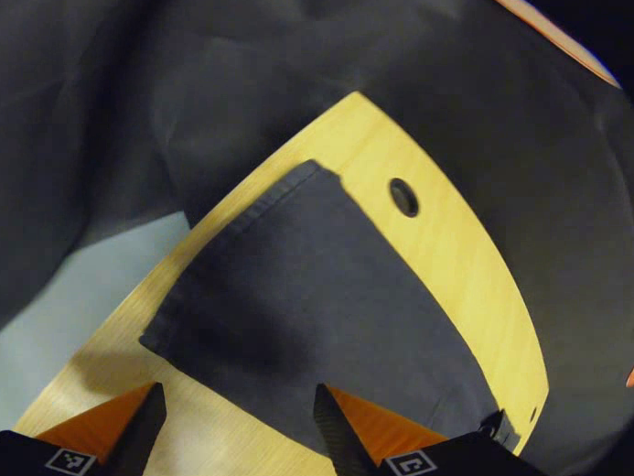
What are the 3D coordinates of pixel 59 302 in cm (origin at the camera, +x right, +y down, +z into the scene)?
(-73.9, 20.1, 58.9)

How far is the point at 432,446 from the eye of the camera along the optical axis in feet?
0.240

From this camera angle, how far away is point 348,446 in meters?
0.085

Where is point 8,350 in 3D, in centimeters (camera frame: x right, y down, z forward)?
(-91.3, 37.4, 44.3)

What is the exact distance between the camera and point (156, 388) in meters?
0.117

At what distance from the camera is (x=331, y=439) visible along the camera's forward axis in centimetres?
10.6

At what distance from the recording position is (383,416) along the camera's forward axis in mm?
108

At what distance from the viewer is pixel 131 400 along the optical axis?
9.6cm

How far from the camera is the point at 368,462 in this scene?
0.231 feet

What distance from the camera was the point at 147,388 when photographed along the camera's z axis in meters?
0.111
